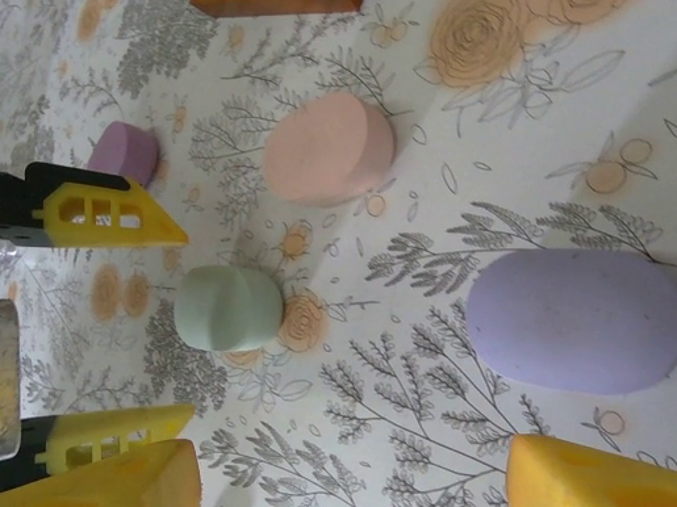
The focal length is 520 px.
Which lies at a shorter distance from the camera: the pink case at pixel x=330, y=147 or the purple case at pixel x=580, y=321? Reply in plain English.
The pink case at pixel x=330, y=147 and the purple case at pixel x=580, y=321 differ in depth, and the closer of them is the purple case.
How much extra distance from the camera does point x=97, y=325 have compared with point x=438, y=486? Reply in plain English.
The range offset of point x=97, y=325 beyond point x=438, y=486 is 17.6cm.
If you stretched a string from the purple case at pixel x=580, y=321 straight to the pink case at pixel x=330, y=147, how long would it be? Reply in plain English.
The segment joining the purple case at pixel x=580, y=321 and the pink case at pixel x=330, y=147 has a length of 11.3cm.
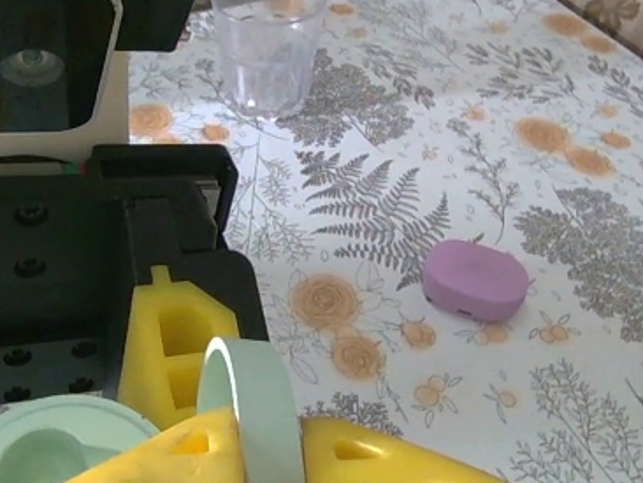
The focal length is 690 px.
Which lies at a shorter distance from the camera: the raised lid at pixel x=262, y=425 or the closed purple case at pixel x=476, y=281? Reply in plain English.
The raised lid at pixel x=262, y=425 and the closed purple case at pixel x=476, y=281 differ in depth, and the closer of them is the raised lid.
How much extra distance from the camera does point x=206, y=113 have compared with point x=556, y=374? Reply in plain English.
The range offset of point x=206, y=113 beyond point x=556, y=374 is 14.1cm.
If you stretched a string from the closed purple case at pixel x=476, y=281 straight to the raised lid at pixel x=262, y=425, how long would it be? Reply in plain English.
The segment joining the closed purple case at pixel x=476, y=281 and the raised lid at pixel x=262, y=425 has a length of 33.3cm.
